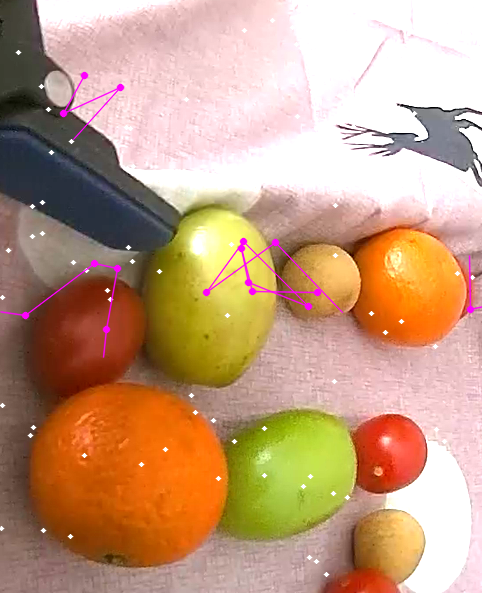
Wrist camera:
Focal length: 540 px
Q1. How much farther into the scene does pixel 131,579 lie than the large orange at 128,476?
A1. 2.4 centimeters.

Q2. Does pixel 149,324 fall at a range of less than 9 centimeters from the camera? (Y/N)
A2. N.

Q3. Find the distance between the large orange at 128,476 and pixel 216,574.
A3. 6.1 centimeters.

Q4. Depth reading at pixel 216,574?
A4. 13.4 centimeters.

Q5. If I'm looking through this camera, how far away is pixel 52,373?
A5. 11.1 centimeters.

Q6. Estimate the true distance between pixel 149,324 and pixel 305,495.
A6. 6.0 centimeters.

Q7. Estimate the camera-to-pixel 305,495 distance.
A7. 13.2 centimeters.

